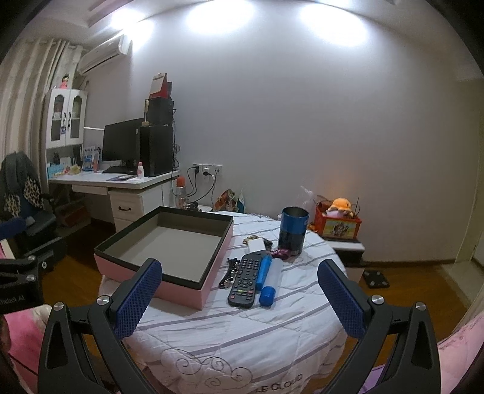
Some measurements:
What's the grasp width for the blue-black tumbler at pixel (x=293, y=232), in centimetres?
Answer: Roughly 6.2 centimetres.
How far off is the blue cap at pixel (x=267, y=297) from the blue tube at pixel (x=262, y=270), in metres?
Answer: Roughly 0.073 metres.
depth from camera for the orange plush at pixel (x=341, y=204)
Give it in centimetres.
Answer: Roughly 118.5 centimetres.
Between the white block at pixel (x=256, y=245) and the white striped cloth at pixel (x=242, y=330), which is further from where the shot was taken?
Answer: The white block.
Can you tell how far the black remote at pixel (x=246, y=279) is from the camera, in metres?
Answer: Roughly 0.333 metres.
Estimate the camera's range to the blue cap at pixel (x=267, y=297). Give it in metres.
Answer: Roughly 0.279 metres.
